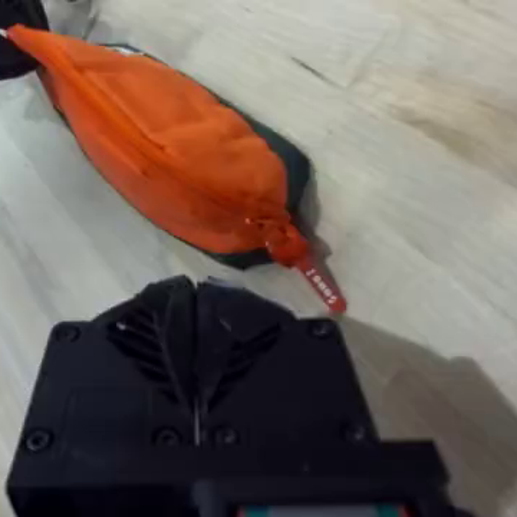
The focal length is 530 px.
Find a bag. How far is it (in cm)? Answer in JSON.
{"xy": [200, 165], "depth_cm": 24.8}
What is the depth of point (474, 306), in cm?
23.2
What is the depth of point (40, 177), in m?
0.441
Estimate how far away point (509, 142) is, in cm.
23.6
